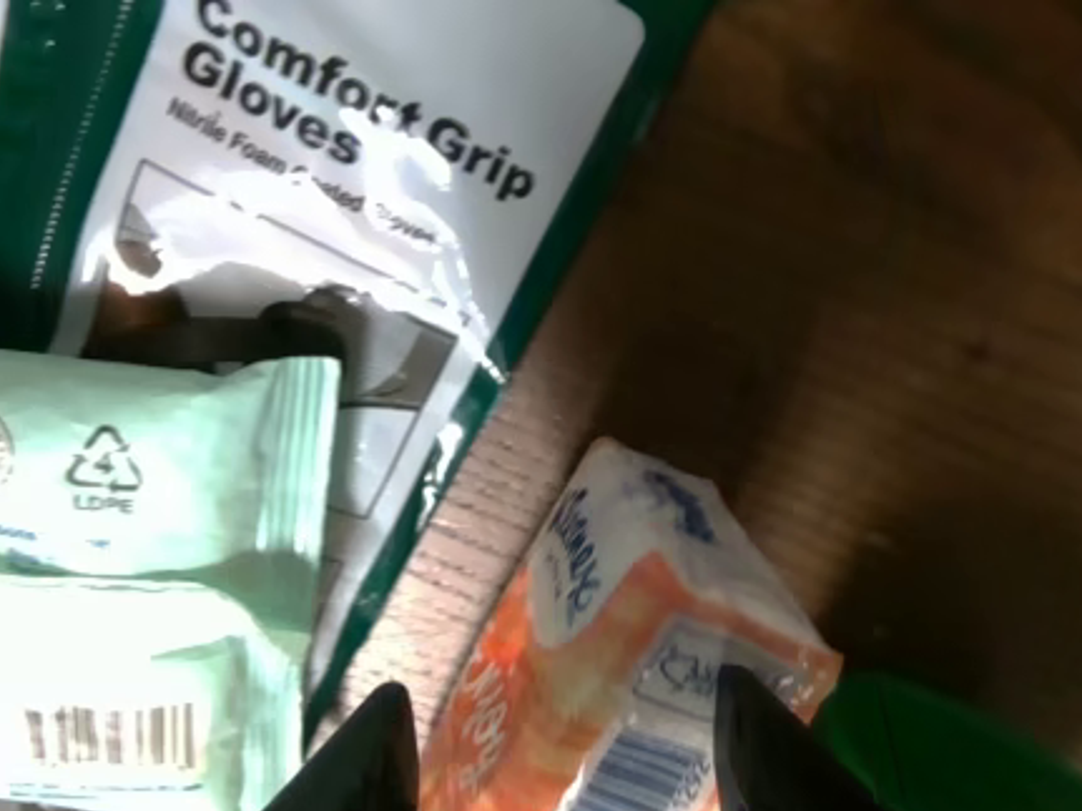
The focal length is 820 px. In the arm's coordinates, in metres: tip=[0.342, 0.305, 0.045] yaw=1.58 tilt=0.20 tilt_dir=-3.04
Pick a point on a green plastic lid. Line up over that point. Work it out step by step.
Green plastic lid: at (995, 802)
Going straight down, the gripper lands at: (543, 744)
Gap right in the picture ≈ 0.067 m
Gap up in the picture ≈ -0.022 m
Picture right, in the arm's axes = (cos(yaw), sin(yaw)) = (cos(1.58), sin(1.58)) = (-0.009, 1.000)
Picture up, in the arm's axes = (-sin(yaw), cos(yaw)) = (-1.000, -0.009)
Move = gap right × picture right + gap up × picture up = 0.067 × (-0.009, 1.000) + (-0.022) × (-1.000, -0.009) = (0.021, 0.067) m
Goal = tip + move = (0.342, 0.305) + (0.021, 0.067) = (0.363, 0.372) m
Length of the move = √(0.021² + 0.067²) = 0.070 m
Lined up before moving (within 0.02 m)? 0.070 ≥ 0.02, so no
